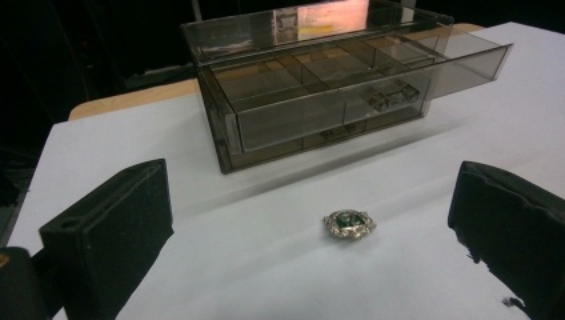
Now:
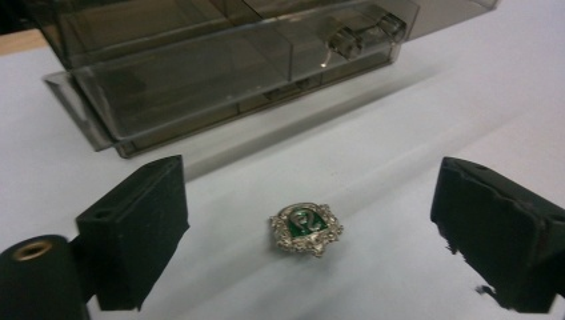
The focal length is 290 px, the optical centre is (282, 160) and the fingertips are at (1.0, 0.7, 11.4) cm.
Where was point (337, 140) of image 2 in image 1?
[376, 170]
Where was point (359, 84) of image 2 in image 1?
[395, 131]
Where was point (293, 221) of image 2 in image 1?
[340, 219]
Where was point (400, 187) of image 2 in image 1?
[423, 205]
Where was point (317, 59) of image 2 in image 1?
[361, 111]
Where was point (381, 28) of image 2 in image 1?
[403, 93]
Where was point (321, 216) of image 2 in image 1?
[361, 217]
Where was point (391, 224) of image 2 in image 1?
[414, 229]
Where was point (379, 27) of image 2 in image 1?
[401, 92]
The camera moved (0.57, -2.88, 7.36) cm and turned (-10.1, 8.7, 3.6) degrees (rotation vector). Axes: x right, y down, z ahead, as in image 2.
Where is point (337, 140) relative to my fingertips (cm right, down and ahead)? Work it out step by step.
Same point in image 1: (376, 170)
Lens distortion: small
Without the rotation = (376, 170) rotated by (10.1, -8.7, -3.6) degrees = (329, 115)
Disparity in y = 115 - 140 = -25 px
Pixels from centre = 115 - 160 = -45 px
Depth = (focal length · move down - pixels from centre · move ahead) / disparity = (290 · (-2.88) - (-45) · 7.36) / (-25) = (-835.2 - (-331.2)) / (-25) = -504 / (-25) = 20.2 cm
Right of the camera = (x - centre x) · depth / focal length = (337 - 282) · 20.2 / 290 = 3.8 cm
Down from the camera = (y - centre y) · depth / focal length = (140 - 160) · 20.2 / 290 = -1.4 cm
From the fingertips = (right, down, depth) - fingertips = (3.8, -1.4, 20.2) - (1.0, 0.7, 11.4) = (2.8, -2.1, 8.8) cm
Is that point where the fingertips would close? no
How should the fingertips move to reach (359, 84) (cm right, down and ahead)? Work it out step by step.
Same point in image 1: (395, 131)
Lens distortion: small
Without the rotation = (395, 131) rotated by (10.1, -8.7, -3.6) degrees = (346, 75)
Disparity in x = 346 - 359 = -13 px
Pixels from centre = 346 - 282 = 64 px
Depth = (focal length · move right - pixels from centre · move ahead) / disparity = (290 · 0.57 - 64 · 7.36) / (-13) = (165.3 - 471.04) / (-13) = -305.74 / (-13) = 23.5 cm
Right of the camera = (x - centre x) · depth / focal length = (359 - 282) · 23.5 / 290 = 6.2 cm
Down from the camera = (y - centre y) · depth / focal length = (84 - 160) · 23.5 / 290 = -6.2 cm
From the fingertips = (right, down, depth) - fingertips = (6.2, -6.2, 23.5) - (1.0, 0.7, 11.4) = (5.2, -6.9, 12.1) cm
Is that point where the fingertips would close? no
